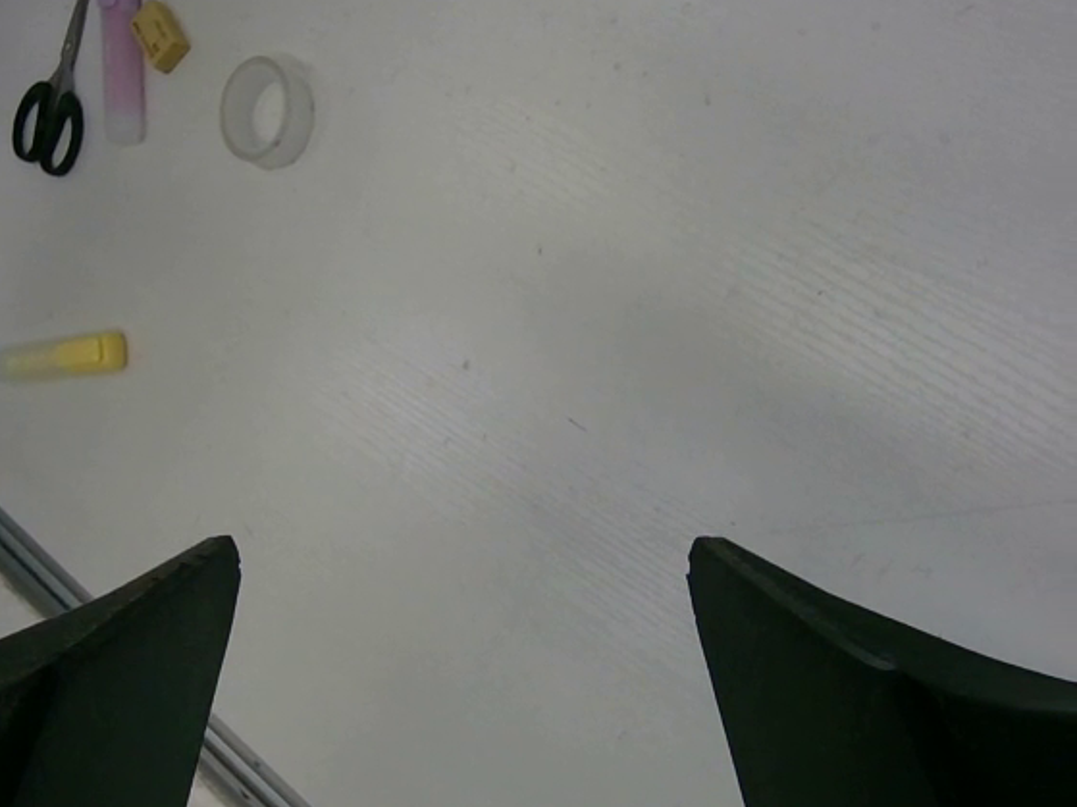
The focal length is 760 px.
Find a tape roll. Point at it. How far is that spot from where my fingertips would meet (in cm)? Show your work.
Where the fingertips would meet: pixel (459, 557), depth ≈ 14.9 cm
Tape roll: pixel (257, 76), depth ≈ 40.1 cm
Forward = object depth - fingertip depth = 40.1 - 14.9 = 25.2 cm
Right of the fingertips ≈ -11.1 cm
Down from the fingertips ≈ -21.6 cm
Distance = sqrt(forward^2 + right^2 + down^2) = sqrt(25.2^2 + (-11.1)^2 + (-21.6)^2) = 35.0 cm
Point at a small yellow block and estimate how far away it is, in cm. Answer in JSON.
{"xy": [158, 33], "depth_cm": 42.2}
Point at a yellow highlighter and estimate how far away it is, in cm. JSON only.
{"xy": [89, 355], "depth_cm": 46.9}
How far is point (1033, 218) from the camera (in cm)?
27.1
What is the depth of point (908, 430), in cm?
29.3
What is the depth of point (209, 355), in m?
0.439
